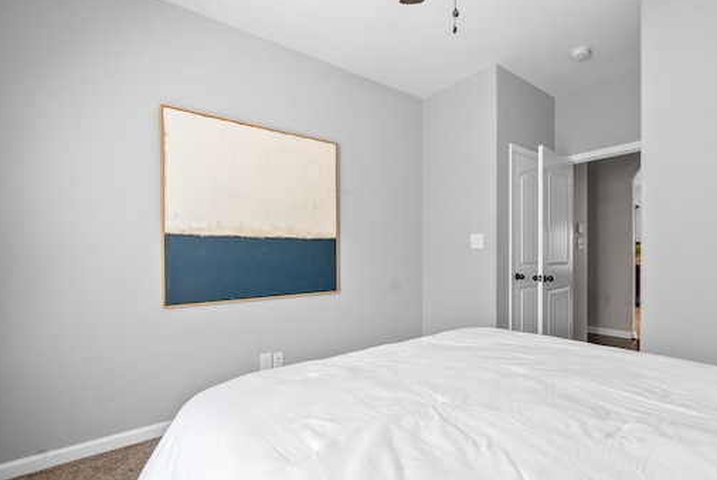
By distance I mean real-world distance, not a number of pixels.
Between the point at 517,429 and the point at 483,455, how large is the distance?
0.14 metres

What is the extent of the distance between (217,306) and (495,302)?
199 cm

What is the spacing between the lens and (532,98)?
323 cm

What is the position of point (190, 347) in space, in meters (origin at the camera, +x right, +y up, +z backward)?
(-0.99, -0.65, -2.29)

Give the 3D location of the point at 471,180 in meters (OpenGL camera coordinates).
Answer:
(0.95, 0.49, -3.05)

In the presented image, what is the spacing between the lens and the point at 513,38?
2578mm

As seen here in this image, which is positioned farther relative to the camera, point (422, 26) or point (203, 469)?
point (422, 26)

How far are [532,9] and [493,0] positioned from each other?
273mm

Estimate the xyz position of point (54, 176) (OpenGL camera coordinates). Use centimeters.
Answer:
(-148, 31, -196)

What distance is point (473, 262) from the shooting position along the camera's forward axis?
9.85 ft

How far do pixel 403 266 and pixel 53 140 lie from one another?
2.44 m

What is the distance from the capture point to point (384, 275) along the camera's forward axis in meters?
3.18

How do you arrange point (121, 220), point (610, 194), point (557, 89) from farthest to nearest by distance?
point (610, 194) > point (557, 89) > point (121, 220)

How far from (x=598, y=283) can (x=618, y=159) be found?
1.57 meters

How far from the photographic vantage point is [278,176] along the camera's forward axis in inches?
103

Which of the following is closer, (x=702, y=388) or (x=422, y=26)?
(x=702, y=388)

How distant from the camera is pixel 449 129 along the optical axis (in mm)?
3260

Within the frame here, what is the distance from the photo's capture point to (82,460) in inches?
76.8

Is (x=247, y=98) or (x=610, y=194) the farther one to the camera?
(x=610, y=194)

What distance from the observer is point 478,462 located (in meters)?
0.67

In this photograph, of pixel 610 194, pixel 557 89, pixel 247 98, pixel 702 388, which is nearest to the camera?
pixel 702 388

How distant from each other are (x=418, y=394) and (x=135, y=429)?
1870 millimetres

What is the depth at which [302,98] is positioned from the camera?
280 centimetres
